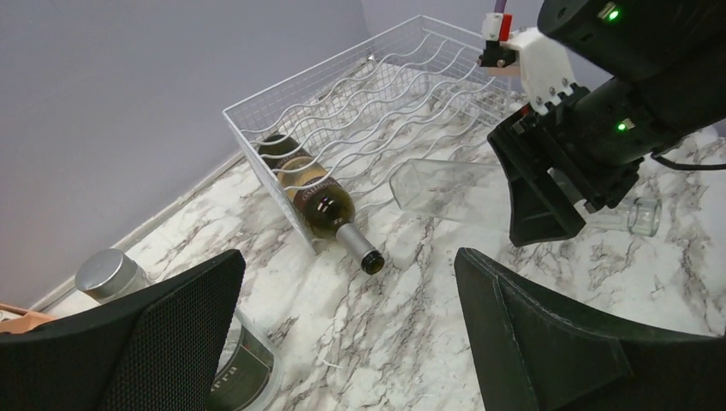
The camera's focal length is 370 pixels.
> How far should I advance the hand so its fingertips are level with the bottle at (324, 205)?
23.5 cm
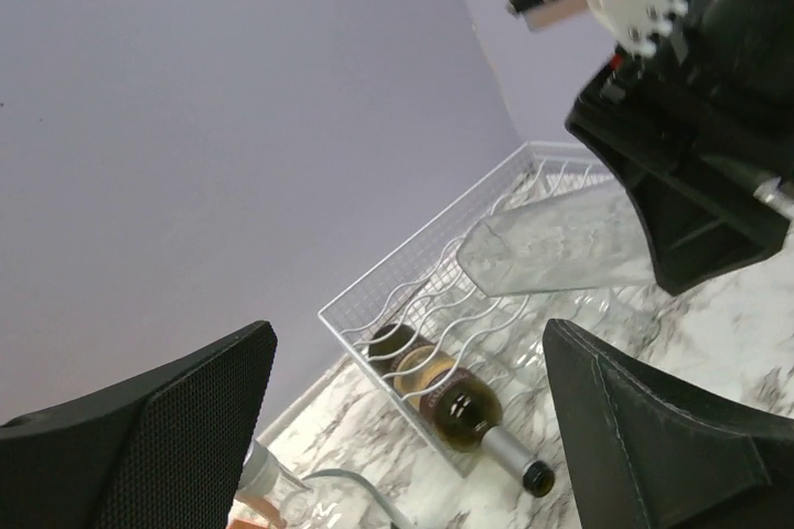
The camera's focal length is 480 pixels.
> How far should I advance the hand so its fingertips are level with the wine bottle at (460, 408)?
11.5 cm
